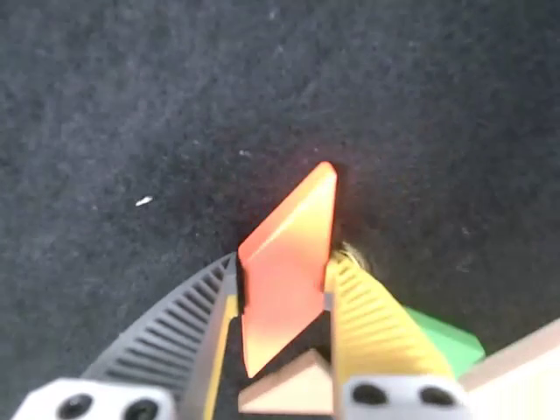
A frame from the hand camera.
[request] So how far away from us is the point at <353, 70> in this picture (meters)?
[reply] 0.094 m.
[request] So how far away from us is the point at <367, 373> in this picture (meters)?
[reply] 0.080 m.
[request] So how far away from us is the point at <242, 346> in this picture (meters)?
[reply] 0.138 m.
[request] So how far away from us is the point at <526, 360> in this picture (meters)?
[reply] 0.137 m.
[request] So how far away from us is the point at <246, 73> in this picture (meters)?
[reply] 0.094 m.
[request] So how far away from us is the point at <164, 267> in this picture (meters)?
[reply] 0.122 m.
